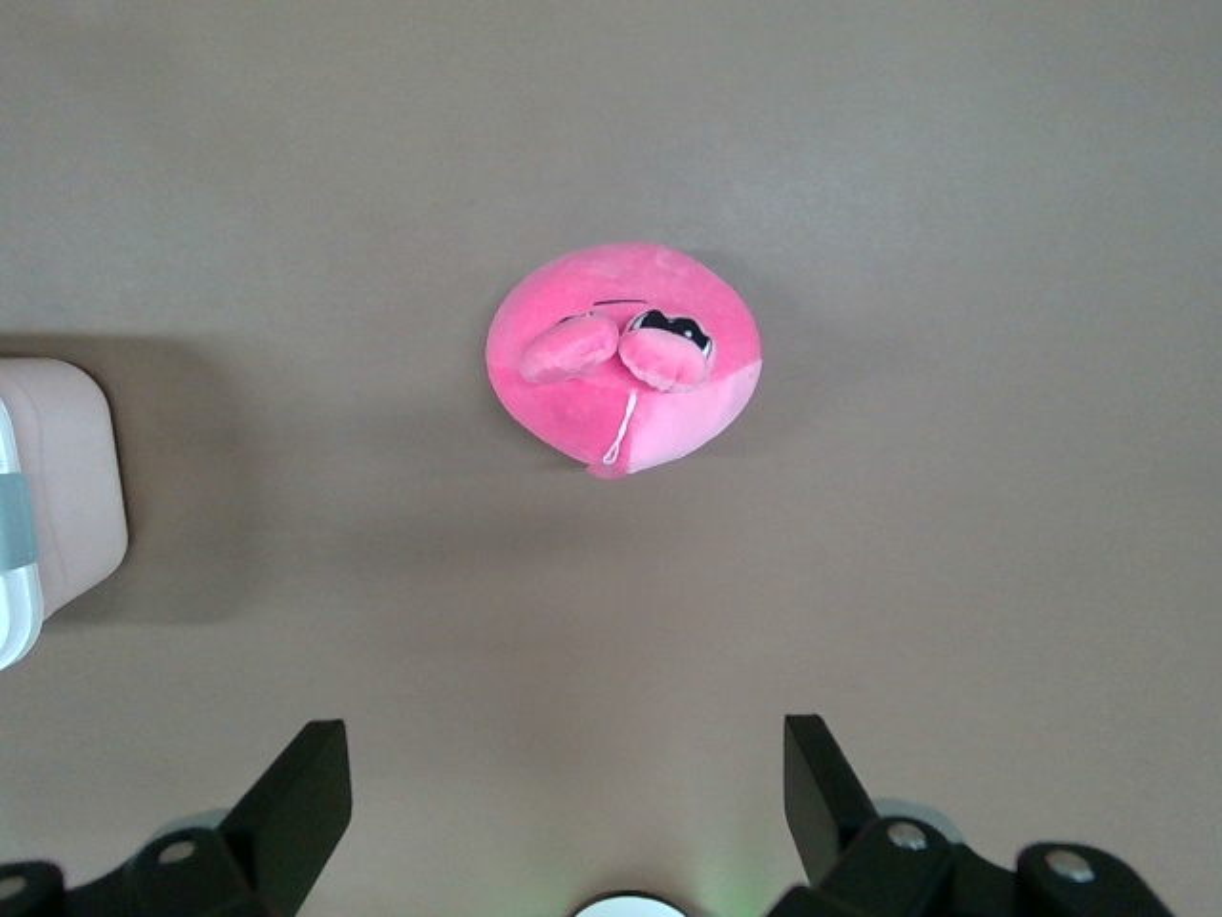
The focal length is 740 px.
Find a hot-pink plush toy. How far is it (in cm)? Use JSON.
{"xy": [621, 348], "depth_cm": 42.8}
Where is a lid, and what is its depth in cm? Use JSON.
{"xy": [20, 545], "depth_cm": 49.5}
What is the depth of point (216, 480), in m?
0.638
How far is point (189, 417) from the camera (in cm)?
62.6
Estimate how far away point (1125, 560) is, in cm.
61.6
